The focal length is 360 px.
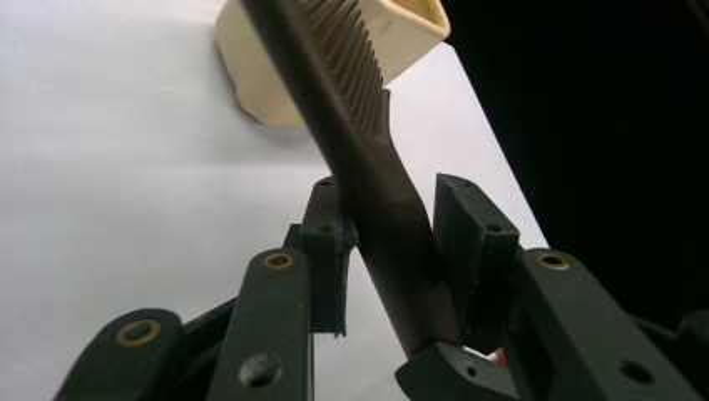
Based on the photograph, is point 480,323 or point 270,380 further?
point 480,323

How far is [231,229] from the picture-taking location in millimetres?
187

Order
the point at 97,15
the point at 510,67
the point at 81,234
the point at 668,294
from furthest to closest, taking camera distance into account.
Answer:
the point at 510,67 → the point at 668,294 → the point at 97,15 → the point at 81,234

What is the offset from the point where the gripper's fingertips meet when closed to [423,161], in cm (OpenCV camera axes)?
(5.9, -4.1, 25.0)

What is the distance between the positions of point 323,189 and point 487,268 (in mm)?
48

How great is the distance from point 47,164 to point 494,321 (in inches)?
6.67

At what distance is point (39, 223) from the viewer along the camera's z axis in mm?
133

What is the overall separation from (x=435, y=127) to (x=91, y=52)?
32.2 cm

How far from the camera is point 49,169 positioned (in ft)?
0.464

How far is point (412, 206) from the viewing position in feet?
0.311

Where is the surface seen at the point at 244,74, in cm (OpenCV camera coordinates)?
(-6.2, -7.2, 20.6)

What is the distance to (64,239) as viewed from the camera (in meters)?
0.136

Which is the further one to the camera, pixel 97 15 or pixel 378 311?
pixel 378 311

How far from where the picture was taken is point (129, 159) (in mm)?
164

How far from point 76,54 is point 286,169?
0.117 metres

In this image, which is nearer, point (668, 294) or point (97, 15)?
point (97, 15)

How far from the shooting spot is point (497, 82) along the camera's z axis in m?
1.165

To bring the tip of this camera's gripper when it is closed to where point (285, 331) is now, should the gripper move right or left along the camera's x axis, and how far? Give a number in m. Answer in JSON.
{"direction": "left", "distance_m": 0.020}

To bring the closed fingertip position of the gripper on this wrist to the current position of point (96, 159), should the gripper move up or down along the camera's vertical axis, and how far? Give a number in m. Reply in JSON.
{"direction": "up", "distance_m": 0.020}

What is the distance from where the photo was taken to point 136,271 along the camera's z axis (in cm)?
14.9

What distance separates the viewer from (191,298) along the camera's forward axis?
160 millimetres

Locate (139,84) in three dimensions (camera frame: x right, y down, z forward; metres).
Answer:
(-0.109, -0.059, 0.183)

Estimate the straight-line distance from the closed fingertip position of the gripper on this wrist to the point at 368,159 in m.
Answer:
0.026

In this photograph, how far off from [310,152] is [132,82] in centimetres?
11.0

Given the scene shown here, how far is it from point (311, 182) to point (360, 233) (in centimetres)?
14.9

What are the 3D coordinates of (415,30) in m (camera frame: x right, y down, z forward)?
(0.030, -0.083, 0.176)

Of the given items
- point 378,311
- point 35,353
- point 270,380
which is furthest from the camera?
point 378,311
